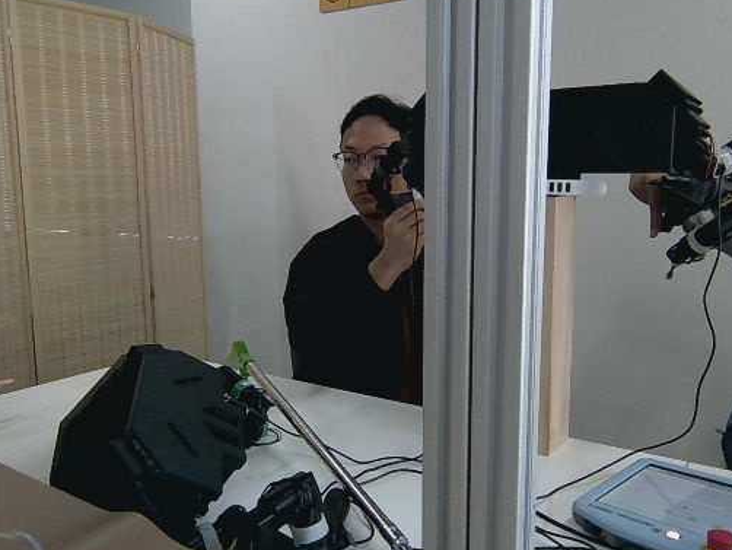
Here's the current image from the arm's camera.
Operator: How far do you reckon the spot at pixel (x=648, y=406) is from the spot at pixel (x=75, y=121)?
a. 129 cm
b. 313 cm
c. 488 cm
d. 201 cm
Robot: d. 201 cm
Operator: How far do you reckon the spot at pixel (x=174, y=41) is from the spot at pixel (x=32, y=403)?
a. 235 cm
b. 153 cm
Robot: b. 153 cm
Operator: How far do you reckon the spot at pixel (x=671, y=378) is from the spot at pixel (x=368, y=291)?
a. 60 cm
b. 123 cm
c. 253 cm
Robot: b. 123 cm
